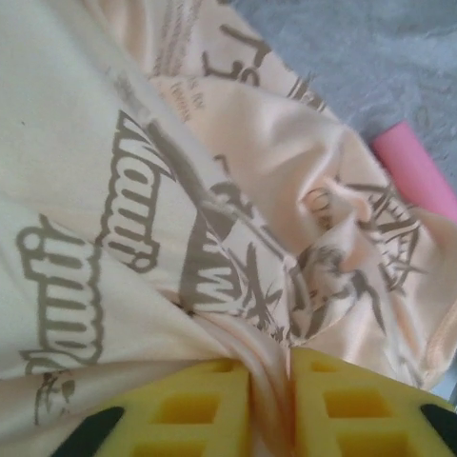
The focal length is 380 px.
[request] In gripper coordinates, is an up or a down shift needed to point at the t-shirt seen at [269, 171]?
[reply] up
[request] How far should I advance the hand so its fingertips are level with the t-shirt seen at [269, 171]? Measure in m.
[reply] 0.071
